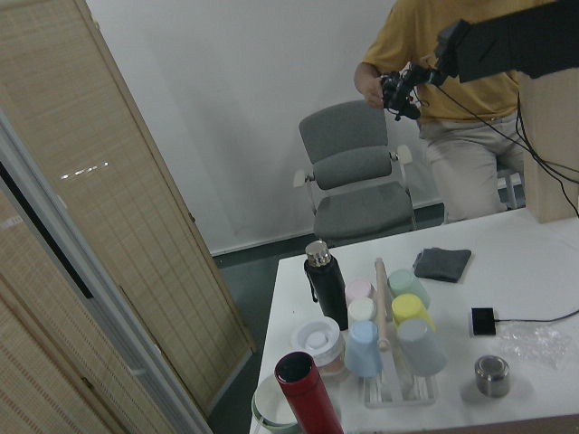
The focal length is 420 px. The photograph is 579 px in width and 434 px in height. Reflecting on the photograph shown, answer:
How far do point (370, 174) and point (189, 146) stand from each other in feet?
3.473

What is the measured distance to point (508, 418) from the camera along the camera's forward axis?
0.752m

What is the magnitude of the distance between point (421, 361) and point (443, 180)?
96.8 cm

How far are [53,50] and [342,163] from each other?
53.88 inches

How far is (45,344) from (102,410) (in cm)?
26.9

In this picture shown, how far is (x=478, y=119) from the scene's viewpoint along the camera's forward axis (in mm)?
1445

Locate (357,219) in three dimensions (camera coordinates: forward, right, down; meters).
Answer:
(2.044, 0.329, -0.001)

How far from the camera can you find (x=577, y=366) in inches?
31.79

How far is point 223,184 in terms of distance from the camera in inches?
100.26

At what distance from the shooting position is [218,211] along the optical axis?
8.645ft

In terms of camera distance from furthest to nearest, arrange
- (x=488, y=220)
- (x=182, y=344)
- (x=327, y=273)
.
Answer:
1. (x=182, y=344)
2. (x=488, y=220)
3. (x=327, y=273)

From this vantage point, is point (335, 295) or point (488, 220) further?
point (488, 220)

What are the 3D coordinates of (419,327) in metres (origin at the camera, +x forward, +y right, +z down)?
(0.744, 0.229, 0.192)

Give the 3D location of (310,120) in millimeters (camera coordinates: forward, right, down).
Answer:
(2133, 105, -501)

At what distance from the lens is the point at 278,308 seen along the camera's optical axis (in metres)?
1.158

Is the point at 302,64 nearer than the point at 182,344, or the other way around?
the point at 182,344

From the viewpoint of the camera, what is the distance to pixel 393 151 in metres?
2.206

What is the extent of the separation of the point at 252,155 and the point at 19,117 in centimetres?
141.6

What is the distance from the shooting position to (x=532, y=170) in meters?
1.101

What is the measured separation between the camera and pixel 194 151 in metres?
2.468

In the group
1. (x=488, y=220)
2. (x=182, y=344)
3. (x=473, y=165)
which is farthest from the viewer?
(x=182, y=344)

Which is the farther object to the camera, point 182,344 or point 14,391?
point 182,344

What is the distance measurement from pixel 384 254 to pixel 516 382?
0.531 meters
